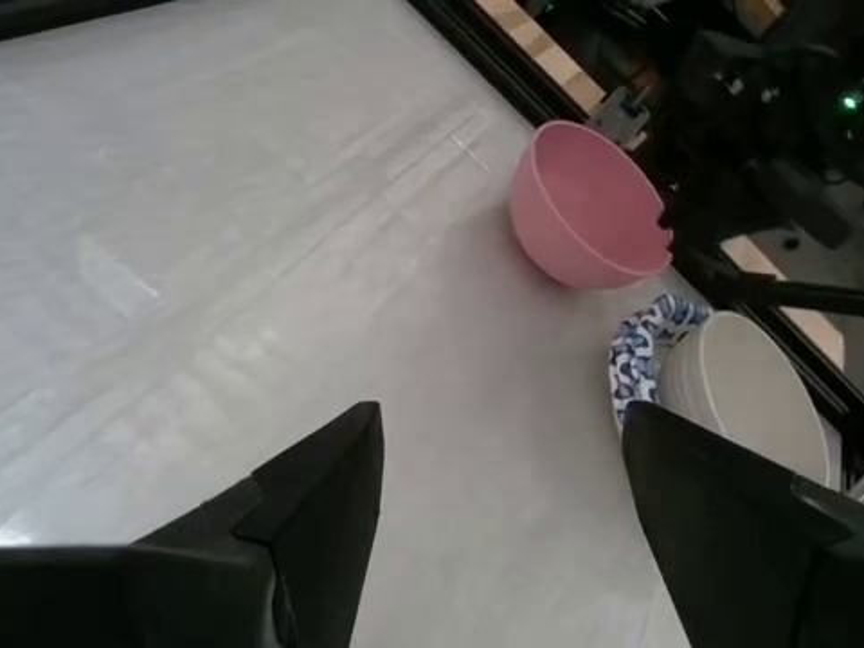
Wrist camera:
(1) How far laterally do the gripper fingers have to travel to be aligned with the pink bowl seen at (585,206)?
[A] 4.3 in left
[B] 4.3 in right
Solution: B
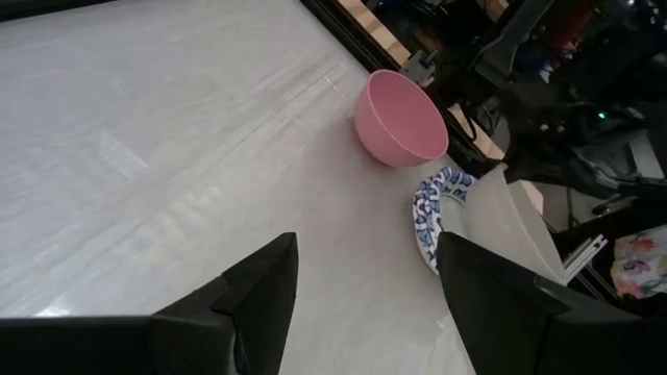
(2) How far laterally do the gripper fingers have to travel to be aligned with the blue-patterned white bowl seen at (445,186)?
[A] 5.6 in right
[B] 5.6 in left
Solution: A
